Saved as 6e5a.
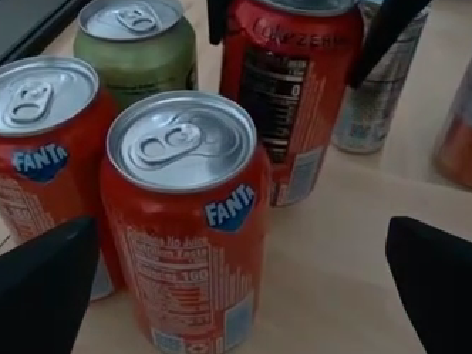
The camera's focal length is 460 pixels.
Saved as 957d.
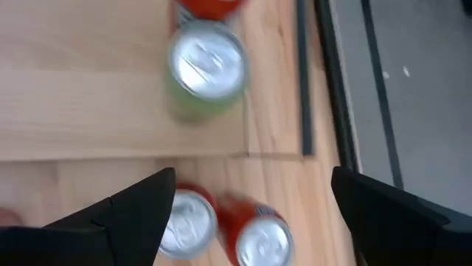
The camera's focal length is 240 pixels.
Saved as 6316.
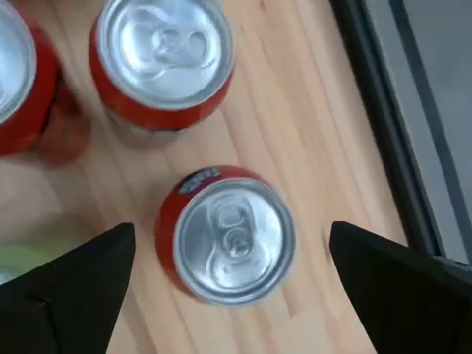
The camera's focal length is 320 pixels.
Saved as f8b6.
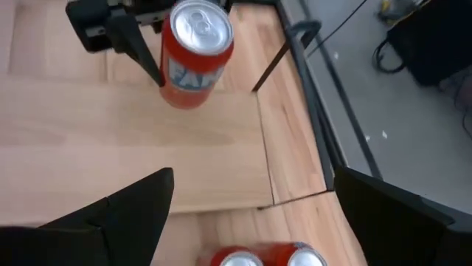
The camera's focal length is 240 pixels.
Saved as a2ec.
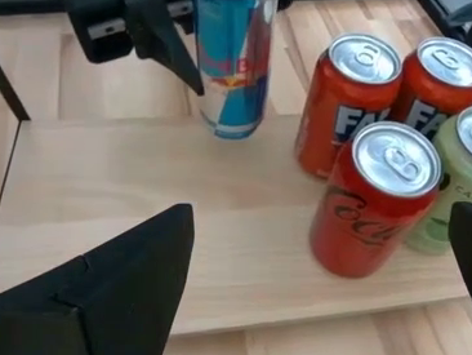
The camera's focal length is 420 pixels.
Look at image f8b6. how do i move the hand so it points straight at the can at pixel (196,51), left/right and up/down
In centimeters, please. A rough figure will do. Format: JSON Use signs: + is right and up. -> {"right_cm": -4, "up_cm": 5}
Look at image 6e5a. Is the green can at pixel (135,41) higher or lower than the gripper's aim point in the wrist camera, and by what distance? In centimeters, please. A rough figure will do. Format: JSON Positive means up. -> {"up_cm": 3}
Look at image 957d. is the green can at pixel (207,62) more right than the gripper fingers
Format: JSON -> {"answer": false}
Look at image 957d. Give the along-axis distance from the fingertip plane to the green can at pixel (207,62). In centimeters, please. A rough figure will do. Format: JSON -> {"answer_cm": 8}
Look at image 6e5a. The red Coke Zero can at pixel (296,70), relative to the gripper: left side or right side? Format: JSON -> {"answer": "right"}
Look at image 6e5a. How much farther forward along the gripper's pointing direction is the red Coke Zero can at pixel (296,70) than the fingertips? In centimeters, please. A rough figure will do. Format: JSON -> {"answer_cm": 11}
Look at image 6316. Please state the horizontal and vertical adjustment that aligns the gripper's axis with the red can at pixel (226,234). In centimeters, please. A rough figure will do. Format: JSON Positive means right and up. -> {"right_cm": 0, "up_cm": -1}
